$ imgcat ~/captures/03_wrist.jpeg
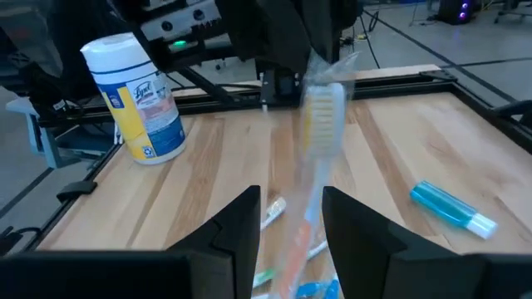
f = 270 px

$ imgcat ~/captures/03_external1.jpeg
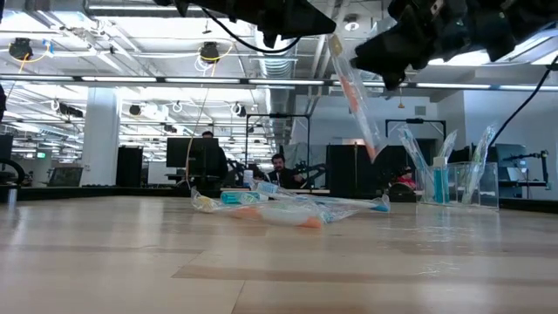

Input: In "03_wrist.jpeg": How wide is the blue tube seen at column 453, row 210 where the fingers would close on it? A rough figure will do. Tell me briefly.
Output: The blue tube seen at column 453, row 210 measures 3 cm across.
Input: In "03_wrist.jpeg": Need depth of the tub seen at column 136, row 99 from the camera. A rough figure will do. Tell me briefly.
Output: The camera sees the tub seen at column 136, row 99 at a depth of 43 cm.
